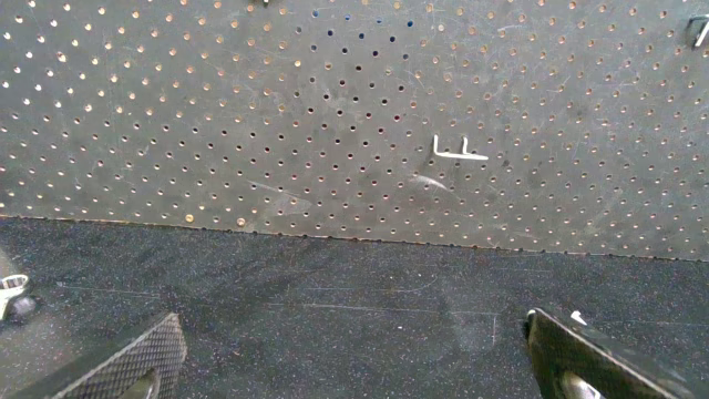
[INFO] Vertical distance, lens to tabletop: 23.3 centimeters
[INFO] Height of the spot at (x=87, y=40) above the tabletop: 17.3 centimeters
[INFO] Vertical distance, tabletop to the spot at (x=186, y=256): 0.0 centimeters
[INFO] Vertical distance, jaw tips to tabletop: 15.2 centimeters
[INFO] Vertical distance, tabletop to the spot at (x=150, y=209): 1.9 centimeters
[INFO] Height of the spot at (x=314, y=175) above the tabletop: 6.7 centimeters
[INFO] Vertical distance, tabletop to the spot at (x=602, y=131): 13.2 centimeters
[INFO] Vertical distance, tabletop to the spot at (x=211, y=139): 9.6 centimeters
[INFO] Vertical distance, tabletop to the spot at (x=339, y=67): 16.7 centimeters
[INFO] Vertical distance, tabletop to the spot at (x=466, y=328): 0.0 centimeters
